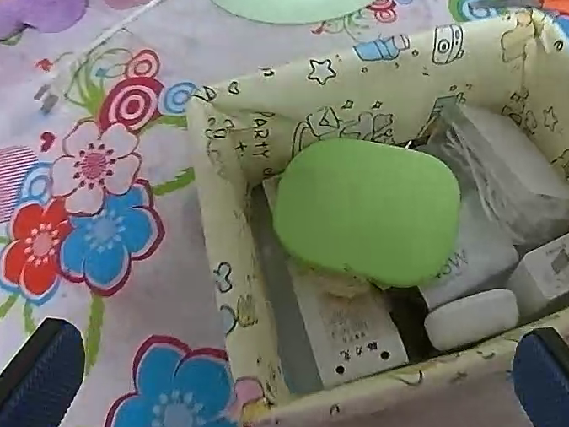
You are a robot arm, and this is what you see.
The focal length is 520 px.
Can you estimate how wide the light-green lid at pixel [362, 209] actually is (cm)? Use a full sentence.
The true width of the light-green lid at pixel [362, 209] is 9.3 centimeters.
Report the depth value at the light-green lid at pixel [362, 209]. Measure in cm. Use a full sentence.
The depth of the light-green lid at pixel [362, 209] is 25.6 centimeters.
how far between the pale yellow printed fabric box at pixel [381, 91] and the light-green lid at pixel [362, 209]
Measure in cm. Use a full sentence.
The distance of the pale yellow printed fabric box at pixel [381, 91] from the light-green lid at pixel [362, 209] is about 6.3 centimeters.
